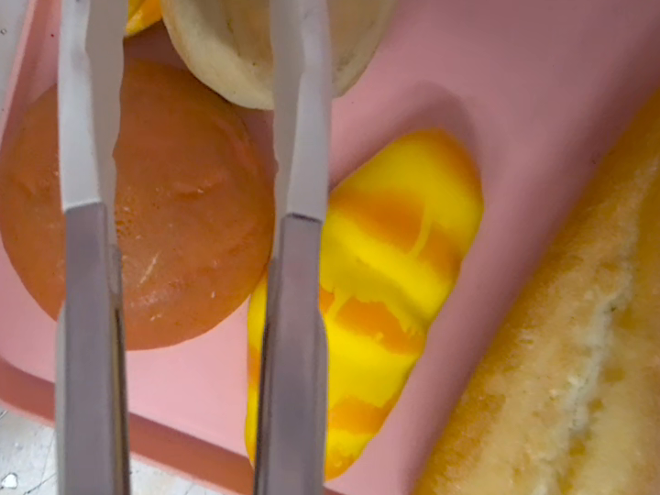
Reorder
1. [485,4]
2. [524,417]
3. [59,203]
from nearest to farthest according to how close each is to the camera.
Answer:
[59,203]
[524,417]
[485,4]

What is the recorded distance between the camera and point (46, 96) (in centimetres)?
18.2

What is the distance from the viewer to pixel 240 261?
0.195 m

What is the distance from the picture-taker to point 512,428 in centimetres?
20.6

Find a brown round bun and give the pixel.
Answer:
(135,237)

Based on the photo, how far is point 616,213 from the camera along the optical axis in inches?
8.20

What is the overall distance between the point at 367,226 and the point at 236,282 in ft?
0.146

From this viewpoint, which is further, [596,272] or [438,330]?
[438,330]

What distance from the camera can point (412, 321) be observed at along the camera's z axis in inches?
8.16

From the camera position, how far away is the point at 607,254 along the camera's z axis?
0.206 m

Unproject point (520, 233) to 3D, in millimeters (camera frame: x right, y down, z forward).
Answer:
(63, -5, 244)

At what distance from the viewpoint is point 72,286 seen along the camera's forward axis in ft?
0.263

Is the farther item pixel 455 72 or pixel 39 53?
pixel 455 72

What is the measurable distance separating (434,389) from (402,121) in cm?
9.4

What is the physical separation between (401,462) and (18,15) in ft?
0.705

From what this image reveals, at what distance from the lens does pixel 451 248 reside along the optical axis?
0.697ft

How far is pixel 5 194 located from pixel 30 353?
72 mm

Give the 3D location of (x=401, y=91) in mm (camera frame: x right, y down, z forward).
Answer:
(22, -52, 232)

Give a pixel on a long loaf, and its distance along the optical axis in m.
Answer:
[641,315], 0.202 m

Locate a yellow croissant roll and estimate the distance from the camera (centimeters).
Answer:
(374, 298), 20.2 centimeters
